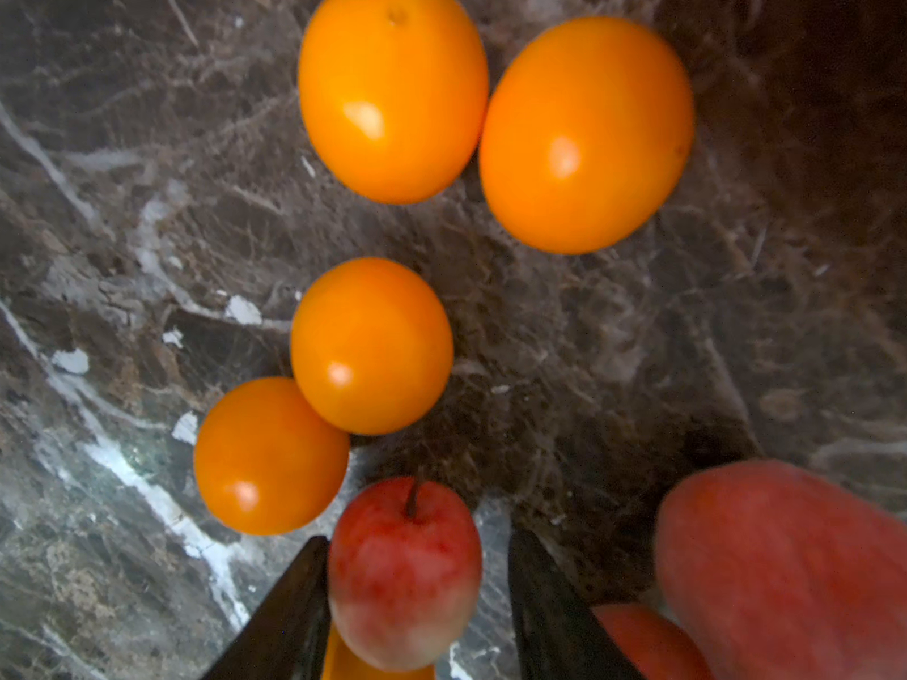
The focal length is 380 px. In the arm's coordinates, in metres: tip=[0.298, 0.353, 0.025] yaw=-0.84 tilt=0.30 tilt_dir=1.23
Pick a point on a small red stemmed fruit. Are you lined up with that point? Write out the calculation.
Small red stemmed fruit: pixel (403, 590)
Going straight down, the gripper lands at: (423, 555)
Offset right in the image: about -0.002 m
Offset up in the image: about 0.007 m, ignoring height (the point only appears below the landing spot because of the viewpoint)
Image right, in the arm's axes = (cos(yaw), sin(yaw)) = (cos(-0.84), sin(-0.84)) = (0.667, -0.745)
Image up, in the arm's axes = (-sin(yaw), cos(yaw)) = (0.745, 0.667)
Move = offset right * image right + offset up * image up = -0.002 * (0.667, -0.745) + 0.007 * (0.745, 0.667) = (0.004, 0.006) m
New position = tip + move = (0.298, 0.353) + (0.004, 0.006) = (0.302, 0.359) m
Distance to move = sqrt(0.004^2 + 0.006^2) = 0.007 m
Lined up (within 0.02 m)? 0.007 < 0.02, so yes
